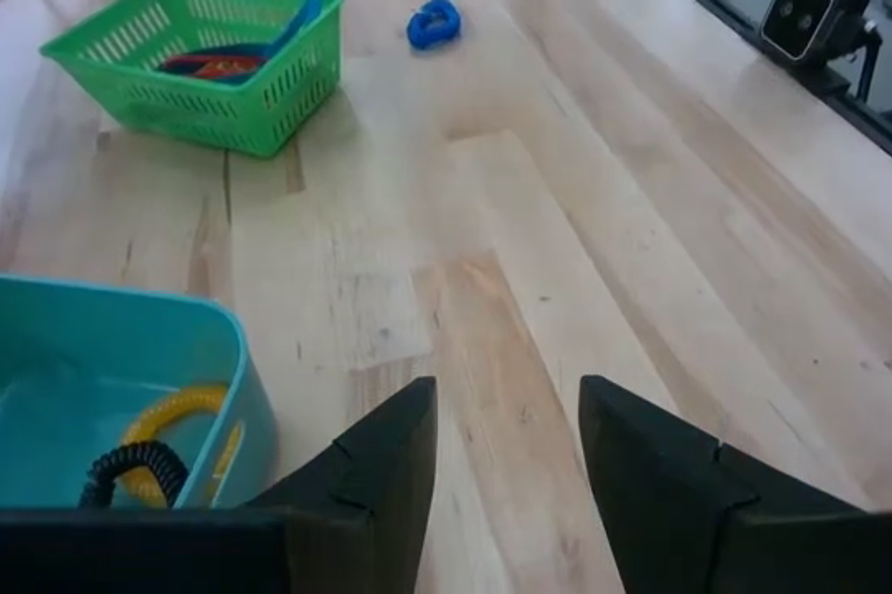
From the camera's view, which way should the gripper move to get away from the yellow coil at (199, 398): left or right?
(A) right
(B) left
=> (A) right
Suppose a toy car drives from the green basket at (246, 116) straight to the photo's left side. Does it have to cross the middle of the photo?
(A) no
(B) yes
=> (A) no
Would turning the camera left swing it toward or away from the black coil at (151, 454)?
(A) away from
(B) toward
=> (B) toward
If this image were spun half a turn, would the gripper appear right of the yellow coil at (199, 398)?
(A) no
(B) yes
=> (A) no
